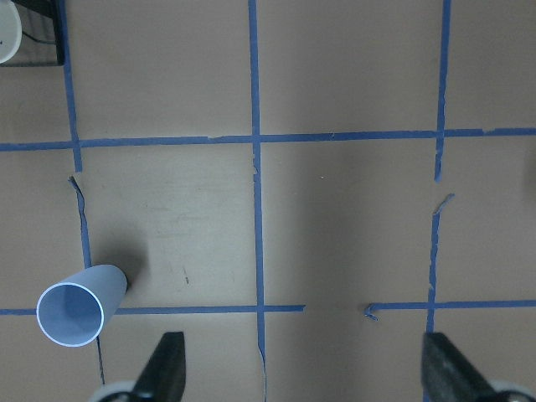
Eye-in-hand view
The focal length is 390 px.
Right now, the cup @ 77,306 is 45 cm from the gripper tips.
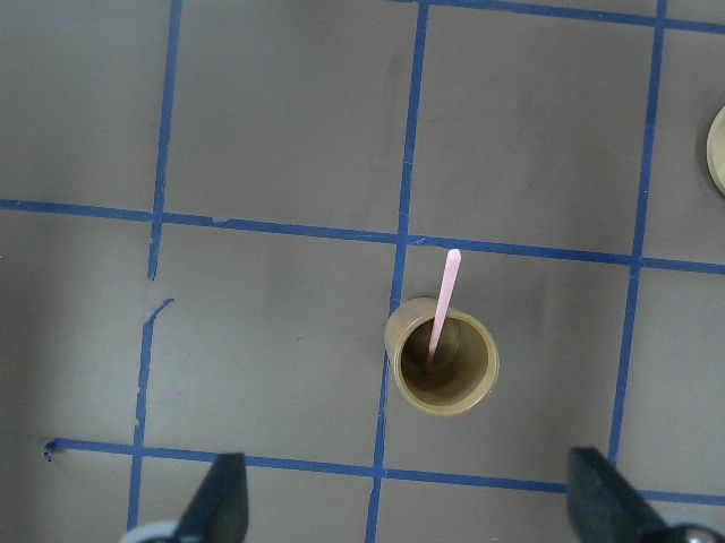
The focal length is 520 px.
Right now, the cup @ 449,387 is 31 cm from the gripper tips.
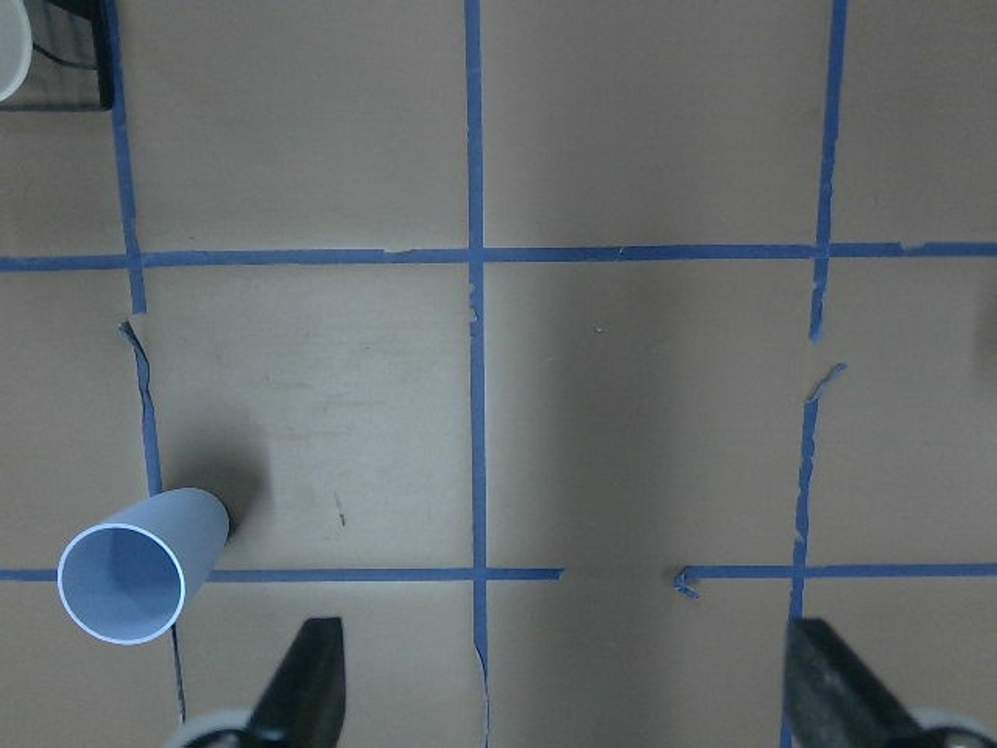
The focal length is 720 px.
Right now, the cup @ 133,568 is 44 cm from the gripper tips.
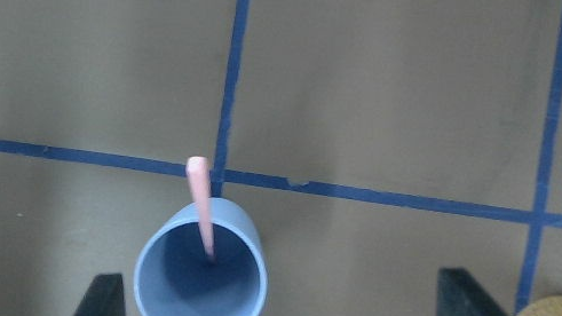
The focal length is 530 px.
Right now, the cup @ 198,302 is 24 cm from the gripper tips.
